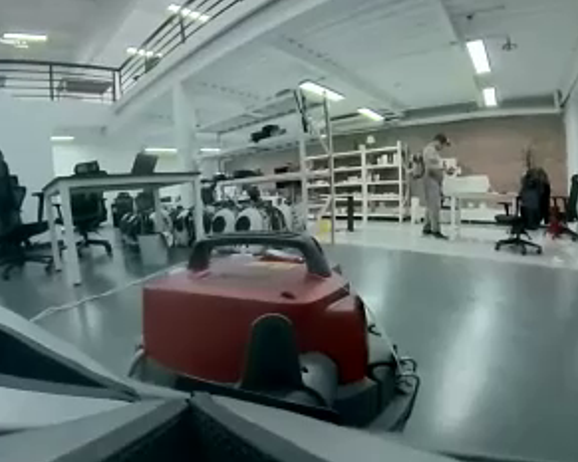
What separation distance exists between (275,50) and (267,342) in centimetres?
363.1

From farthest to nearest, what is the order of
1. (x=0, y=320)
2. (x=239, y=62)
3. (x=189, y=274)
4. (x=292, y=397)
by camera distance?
(x=239, y=62), (x=189, y=274), (x=292, y=397), (x=0, y=320)

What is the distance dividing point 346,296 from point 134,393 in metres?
0.191

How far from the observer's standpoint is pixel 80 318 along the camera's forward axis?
110.5 cm

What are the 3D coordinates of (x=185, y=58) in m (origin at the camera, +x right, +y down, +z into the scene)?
(-1.163, -2.198, 3.357)

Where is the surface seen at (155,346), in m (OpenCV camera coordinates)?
(-0.101, 0.092, 0.211)

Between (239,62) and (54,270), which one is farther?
(239,62)

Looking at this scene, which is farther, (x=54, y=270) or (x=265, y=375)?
(x=54, y=270)

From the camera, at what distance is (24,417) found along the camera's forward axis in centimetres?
5.3

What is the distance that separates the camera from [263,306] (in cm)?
19.3

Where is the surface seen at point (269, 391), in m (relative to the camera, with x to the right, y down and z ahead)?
(-0.007, 0.090, 0.159)

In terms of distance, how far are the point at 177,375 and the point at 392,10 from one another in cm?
344.5

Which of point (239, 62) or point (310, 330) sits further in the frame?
point (239, 62)

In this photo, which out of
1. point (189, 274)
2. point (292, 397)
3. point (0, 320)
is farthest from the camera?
point (189, 274)

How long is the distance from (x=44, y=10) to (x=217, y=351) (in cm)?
573.4

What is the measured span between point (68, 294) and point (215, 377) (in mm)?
1740

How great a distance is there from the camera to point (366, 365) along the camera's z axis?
9.32 inches

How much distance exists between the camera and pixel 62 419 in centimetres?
6.3

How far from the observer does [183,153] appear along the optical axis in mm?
3821

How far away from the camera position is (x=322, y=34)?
2.983 m

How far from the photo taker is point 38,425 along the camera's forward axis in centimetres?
5.5

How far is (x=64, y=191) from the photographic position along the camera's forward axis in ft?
5.044

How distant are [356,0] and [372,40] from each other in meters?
0.966
